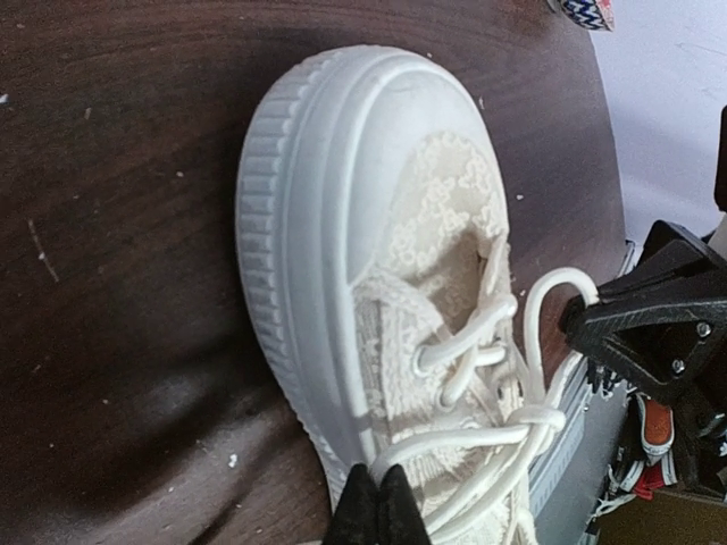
Could you estimate how far the point at (468,22) is from the camera (centimeters)?
Answer: Estimated at 19.3 centimetres.
From where this photo was taken, how far away is the point at (123,154) (centimeters)?
Answer: The point at (123,154) sits about 8.6 centimetres away.
For the point at (149,127) and the point at (600,274), whose distance to the camera is larger?
Answer: It would be the point at (600,274).
The point at (97,22) or the point at (594,106): which one is nearer the camera?
Answer: It's the point at (97,22).
In three-dimensional space, how far apart are the point at (468,22) and the point at (379,394) (centimeters)?
Answer: Estimated: 22.1 centimetres.
Range to the point at (379,394) (centimeters)?
Answer: It's roughly 9.2 centimetres from the lens.
